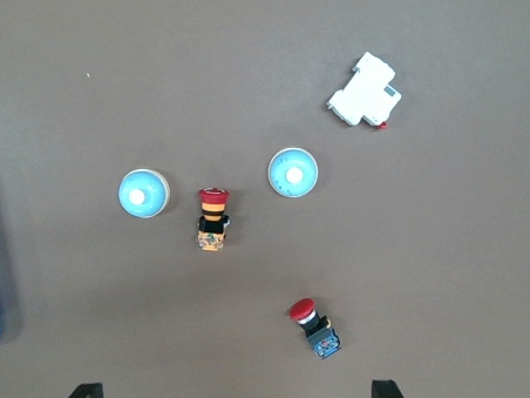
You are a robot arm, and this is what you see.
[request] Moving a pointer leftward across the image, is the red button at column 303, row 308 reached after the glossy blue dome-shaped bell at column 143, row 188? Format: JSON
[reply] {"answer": "no"}
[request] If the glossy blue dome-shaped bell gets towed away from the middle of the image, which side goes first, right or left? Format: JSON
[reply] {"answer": "left"}
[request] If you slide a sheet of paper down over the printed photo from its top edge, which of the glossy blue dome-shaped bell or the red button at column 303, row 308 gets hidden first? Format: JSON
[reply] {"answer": "the glossy blue dome-shaped bell"}
